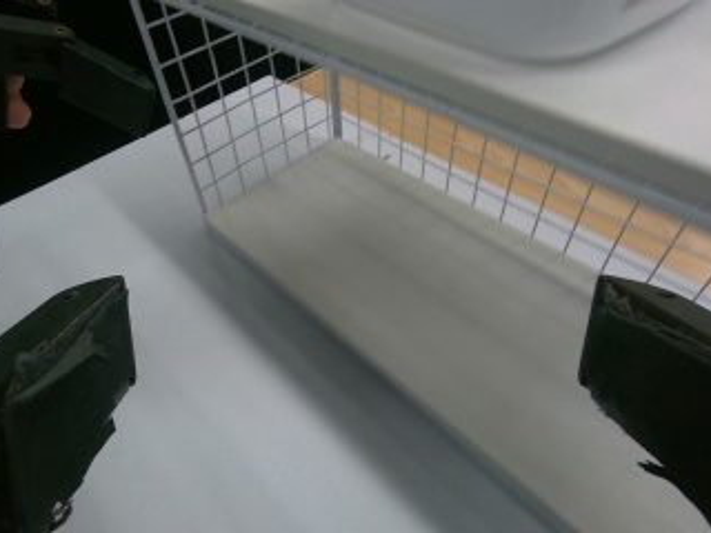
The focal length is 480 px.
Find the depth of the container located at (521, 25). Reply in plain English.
Its depth is about 14 centimetres.
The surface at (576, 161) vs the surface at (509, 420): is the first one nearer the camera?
Yes
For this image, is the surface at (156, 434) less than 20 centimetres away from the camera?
No
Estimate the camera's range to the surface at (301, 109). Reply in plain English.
Its depth is about 52 centimetres.
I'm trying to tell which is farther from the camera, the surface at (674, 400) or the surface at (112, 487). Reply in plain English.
The surface at (112, 487) is farther.
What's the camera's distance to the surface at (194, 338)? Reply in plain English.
The depth is 33 centimetres.
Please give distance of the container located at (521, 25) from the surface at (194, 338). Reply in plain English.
roughly 27 centimetres
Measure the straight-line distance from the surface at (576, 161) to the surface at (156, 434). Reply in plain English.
approx 27 centimetres
